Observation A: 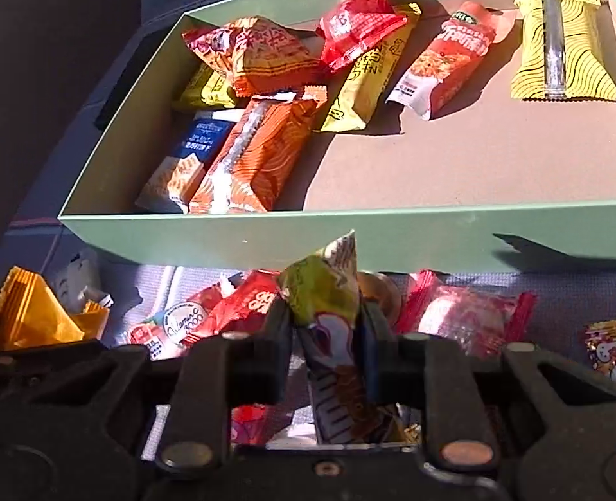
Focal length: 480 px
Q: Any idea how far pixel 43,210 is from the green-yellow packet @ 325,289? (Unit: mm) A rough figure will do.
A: The distance is about 401 mm.
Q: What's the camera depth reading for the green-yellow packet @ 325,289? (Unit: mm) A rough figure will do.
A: Approximately 130 mm.
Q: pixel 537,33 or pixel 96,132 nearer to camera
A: Pixel 537,33 is nearer.
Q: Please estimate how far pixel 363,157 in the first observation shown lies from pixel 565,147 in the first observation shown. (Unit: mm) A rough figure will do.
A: 126 mm or so.
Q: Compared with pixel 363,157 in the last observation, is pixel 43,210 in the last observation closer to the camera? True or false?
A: False.
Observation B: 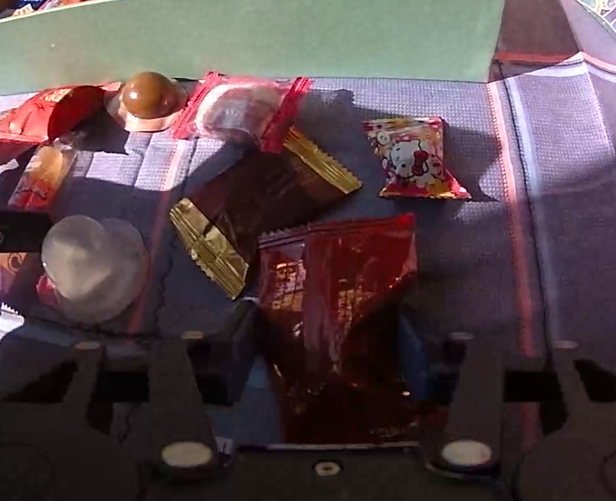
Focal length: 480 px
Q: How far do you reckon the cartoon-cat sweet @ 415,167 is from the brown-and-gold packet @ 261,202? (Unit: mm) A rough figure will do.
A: 63 mm or so.
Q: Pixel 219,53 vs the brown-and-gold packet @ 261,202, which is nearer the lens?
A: The nearer one is the brown-and-gold packet @ 261,202.
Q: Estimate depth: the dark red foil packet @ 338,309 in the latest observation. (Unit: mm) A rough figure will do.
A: Close to 126 mm.
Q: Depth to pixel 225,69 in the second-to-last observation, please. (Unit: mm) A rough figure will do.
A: The camera is 348 mm from pixel 225,69 in the second-to-last observation.
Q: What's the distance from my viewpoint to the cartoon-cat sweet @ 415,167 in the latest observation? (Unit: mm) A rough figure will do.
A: It's about 183 mm away.
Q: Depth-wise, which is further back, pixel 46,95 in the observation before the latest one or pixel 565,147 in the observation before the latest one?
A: Farther: pixel 46,95 in the observation before the latest one
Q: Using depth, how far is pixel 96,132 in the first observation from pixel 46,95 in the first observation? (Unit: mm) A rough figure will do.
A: approx 740 mm
